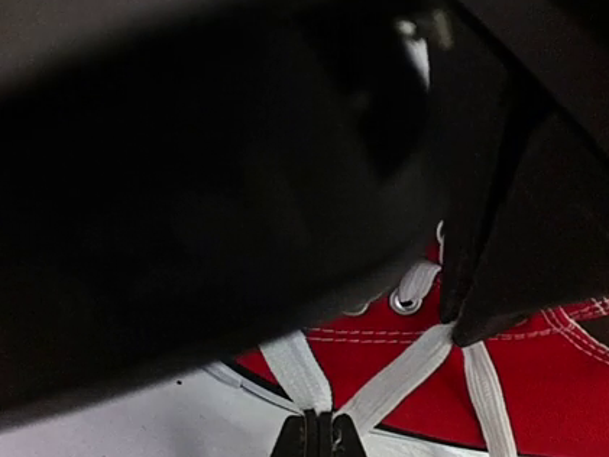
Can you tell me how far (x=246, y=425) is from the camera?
0.543ft

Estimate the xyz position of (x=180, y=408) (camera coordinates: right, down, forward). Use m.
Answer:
(-0.045, 0.066, 0.168)

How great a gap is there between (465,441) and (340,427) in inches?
2.67

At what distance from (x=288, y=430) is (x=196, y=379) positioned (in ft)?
0.309

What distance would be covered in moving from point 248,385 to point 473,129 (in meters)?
0.122

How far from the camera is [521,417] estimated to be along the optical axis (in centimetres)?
13.1

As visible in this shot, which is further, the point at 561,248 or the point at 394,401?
the point at 394,401

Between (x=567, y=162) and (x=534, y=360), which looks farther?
(x=534, y=360)

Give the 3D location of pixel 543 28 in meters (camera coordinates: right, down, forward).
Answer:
(0.025, -0.020, 0.044)

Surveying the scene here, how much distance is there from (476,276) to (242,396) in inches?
4.49

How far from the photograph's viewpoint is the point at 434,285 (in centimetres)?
13.9

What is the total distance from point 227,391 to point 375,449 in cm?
5.6

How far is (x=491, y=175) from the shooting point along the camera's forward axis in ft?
0.210

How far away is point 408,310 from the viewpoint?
0.470ft

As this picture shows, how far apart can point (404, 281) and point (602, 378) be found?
0.070 meters

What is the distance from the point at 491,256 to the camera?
73 mm

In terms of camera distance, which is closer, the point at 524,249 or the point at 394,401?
the point at 524,249

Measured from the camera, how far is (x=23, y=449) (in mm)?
161

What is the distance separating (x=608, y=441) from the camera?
12.4 cm

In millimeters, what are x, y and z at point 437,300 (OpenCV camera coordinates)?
(39, 22, 142)

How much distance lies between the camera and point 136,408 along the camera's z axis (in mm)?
168
